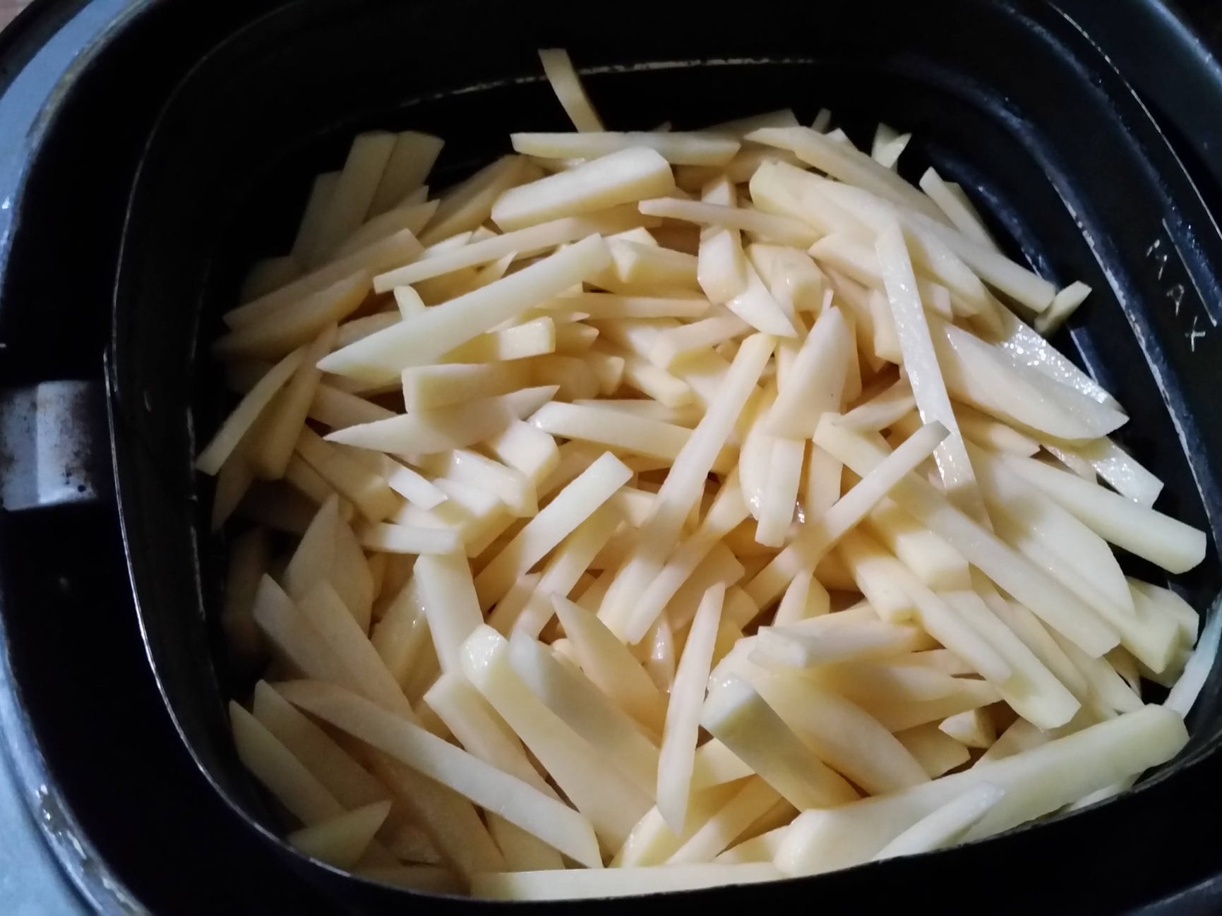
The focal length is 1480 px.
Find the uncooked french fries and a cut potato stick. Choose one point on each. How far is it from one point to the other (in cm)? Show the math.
Uncooked french fries: at (673, 518), depth ≈ 27.9 cm
Cut potato stick: at (1011, 775), depth ≈ 25.5 cm
Difference across the image ≈ 7.2 cm
Depth difference = 27.9 − 25.5 = 2.4 cm
Distance = √(difference across the image² + depth difference²) = √(7.2² + 2.4²) = 7.6 cm
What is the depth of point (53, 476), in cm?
25.2
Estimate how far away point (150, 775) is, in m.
0.236
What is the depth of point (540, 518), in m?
0.279
